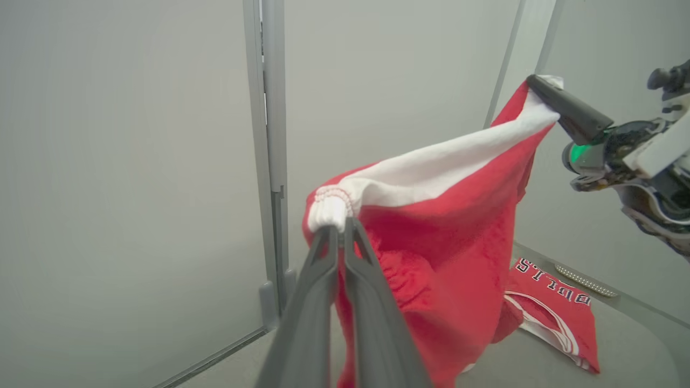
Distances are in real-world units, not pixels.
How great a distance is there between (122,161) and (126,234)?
0.101 m

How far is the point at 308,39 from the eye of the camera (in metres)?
0.396

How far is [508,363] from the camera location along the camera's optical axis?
0.383m

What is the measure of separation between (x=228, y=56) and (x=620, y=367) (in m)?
0.748

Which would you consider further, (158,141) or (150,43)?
(158,141)

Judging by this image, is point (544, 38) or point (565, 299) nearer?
point (565, 299)

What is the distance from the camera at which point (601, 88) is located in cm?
67.2

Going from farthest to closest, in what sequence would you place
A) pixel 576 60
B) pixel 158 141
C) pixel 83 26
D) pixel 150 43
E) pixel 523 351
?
pixel 576 60, pixel 523 351, pixel 158 141, pixel 150 43, pixel 83 26

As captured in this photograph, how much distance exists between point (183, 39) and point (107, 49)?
0.078 meters

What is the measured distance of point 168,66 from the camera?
304 millimetres

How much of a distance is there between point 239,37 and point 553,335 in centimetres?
64.1

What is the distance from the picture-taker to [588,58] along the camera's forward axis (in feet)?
2.199

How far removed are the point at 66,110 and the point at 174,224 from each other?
0.180 m

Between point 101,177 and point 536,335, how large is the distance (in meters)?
0.663

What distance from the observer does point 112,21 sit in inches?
9.97

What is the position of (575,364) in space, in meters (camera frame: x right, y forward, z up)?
(0.353, 0.386, -0.245)

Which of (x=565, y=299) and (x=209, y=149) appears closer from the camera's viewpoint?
(x=209, y=149)

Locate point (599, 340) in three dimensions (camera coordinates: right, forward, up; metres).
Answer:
(0.438, 0.432, -0.233)

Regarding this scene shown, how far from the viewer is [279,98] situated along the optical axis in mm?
409

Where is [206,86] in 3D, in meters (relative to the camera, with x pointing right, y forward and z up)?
(-0.183, 0.338, 0.156)

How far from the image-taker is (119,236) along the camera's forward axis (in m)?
0.339

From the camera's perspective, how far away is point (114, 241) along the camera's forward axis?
33.7cm

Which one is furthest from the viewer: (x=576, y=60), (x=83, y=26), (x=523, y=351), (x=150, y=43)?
(x=576, y=60)
